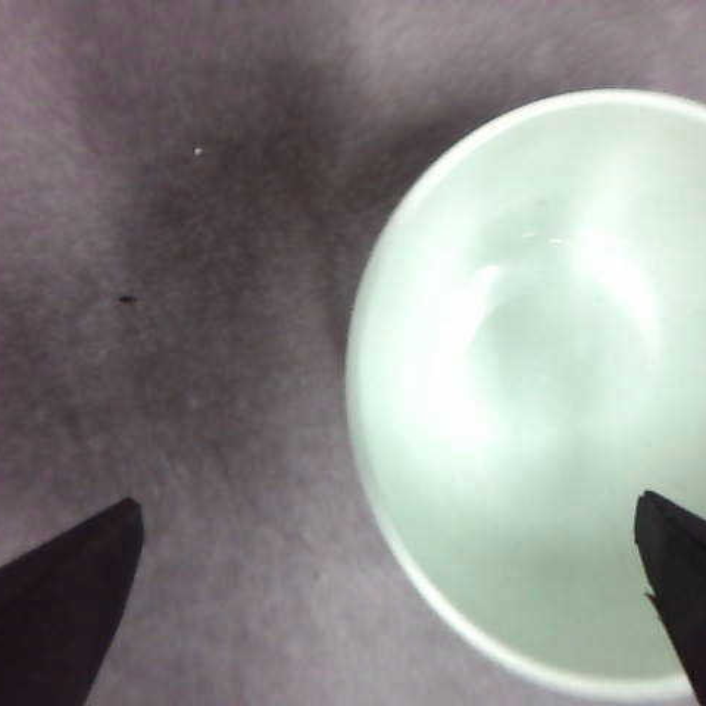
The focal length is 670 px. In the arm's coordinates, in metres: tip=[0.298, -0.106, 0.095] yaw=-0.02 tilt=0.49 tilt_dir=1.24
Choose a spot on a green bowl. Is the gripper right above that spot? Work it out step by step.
Green bowl: pixel (603, 383)
Where the gripper would land: (378, 499)
Error right in the picture: about 0.078 m
Error up in the picture: about 0.029 m
Picture right, in the arm's axes = (cos(yaw), sin(yaw)) = (cos(-0.02), sin(-0.02)) = (1.000, -0.020)
Picture up, in the arm's axes = (-sin(yaw), cos(yaw)) = (0.020, 1.000)
Move = error right * picture right + error up * picture up = 0.078 * (1.000, -0.020) + 0.029 * (0.020, 1.000) = (0.079, 0.027) m
Goal = tip + move = (0.298, -0.106) + (0.079, 0.027) = (0.377, -0.079) m
Distance to move = sqrt(0.079^2 + 0.027^2) = 0.083 m
Lined up (within 0.02 m)? 0.083 >= 0.02, so no
